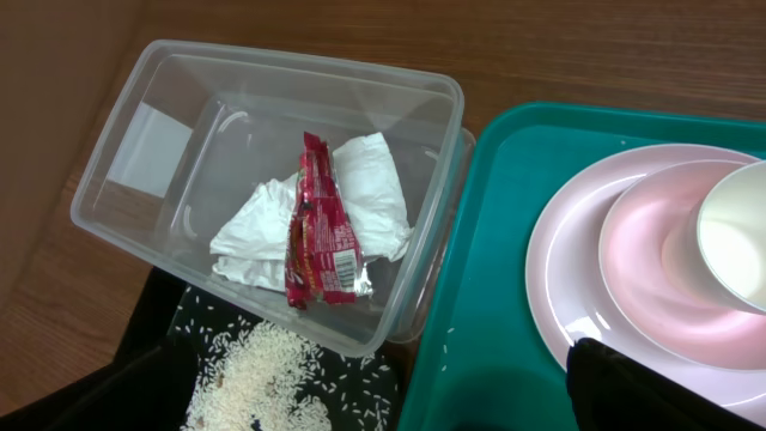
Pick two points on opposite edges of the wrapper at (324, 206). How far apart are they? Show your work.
Real span ≈ 12.4 cm
Opposite edges: (324, 141), (324, 301)
Apparent span = 301 − 141 = 160 px
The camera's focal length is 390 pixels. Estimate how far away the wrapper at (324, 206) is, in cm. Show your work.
Depth = focal length × real span ÷ apparent span = 390 × 12.4 ÷ 160 = 30.2 cm
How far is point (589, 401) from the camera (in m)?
0.09
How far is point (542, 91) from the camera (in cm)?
33.2
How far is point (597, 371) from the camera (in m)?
0.08
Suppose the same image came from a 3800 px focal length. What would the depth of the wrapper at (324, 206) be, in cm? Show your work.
Depth = focal length × real span ÷ apparent span = 3800 × 12.4 ÷ 160 = 294.5 cm
